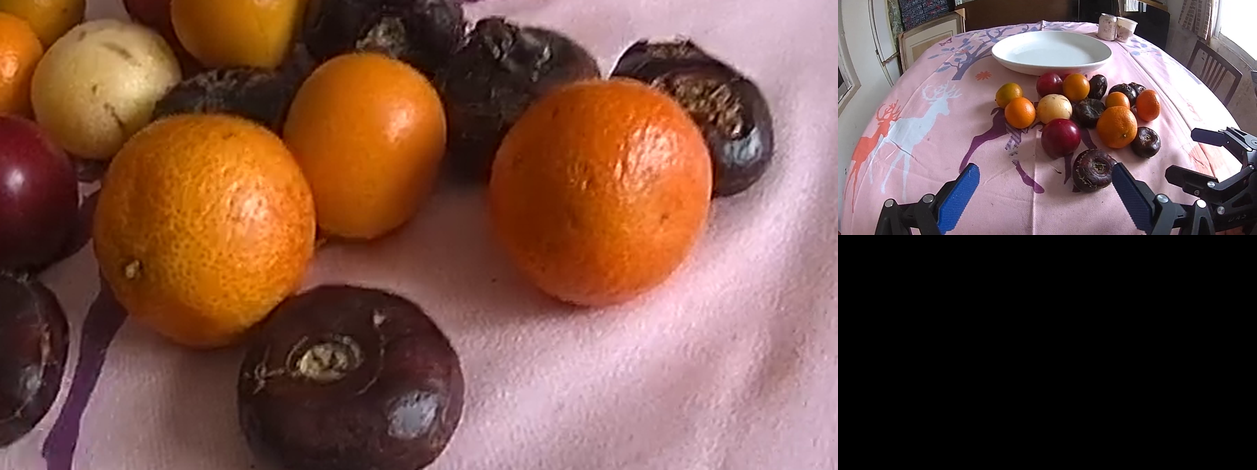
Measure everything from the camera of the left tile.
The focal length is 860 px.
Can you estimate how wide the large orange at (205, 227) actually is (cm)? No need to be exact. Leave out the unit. 4
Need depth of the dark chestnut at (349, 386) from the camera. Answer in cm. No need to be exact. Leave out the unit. 15
